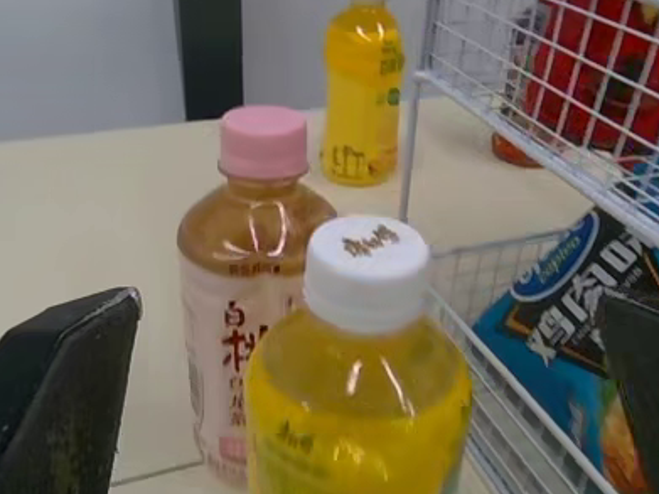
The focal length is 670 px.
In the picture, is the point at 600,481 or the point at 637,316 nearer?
the point at 637,316

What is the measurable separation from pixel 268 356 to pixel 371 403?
0.03m

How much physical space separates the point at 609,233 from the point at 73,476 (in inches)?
9.97

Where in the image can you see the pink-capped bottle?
[262, 329]

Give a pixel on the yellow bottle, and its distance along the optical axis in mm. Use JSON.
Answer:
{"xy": [351, 466], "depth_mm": 158}

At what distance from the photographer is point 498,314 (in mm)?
316

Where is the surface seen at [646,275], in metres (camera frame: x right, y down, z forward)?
(0.119, 0.011, 0.251)

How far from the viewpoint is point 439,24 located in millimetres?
268

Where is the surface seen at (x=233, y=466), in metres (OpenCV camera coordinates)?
(-0.039, 0.089, 0.268)

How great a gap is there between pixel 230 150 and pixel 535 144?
0.10m

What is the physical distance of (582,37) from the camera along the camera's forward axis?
204 mm

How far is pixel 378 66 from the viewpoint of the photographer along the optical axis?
0.47 meters

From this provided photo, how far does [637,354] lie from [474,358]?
255mm

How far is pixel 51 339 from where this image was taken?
74mm

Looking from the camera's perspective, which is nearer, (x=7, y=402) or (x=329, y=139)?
(x=7, y=402)

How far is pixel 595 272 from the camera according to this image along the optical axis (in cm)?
27.2

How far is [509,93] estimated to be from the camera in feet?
0.79

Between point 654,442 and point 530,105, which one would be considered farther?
point 530,105

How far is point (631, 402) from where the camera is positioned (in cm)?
9.3
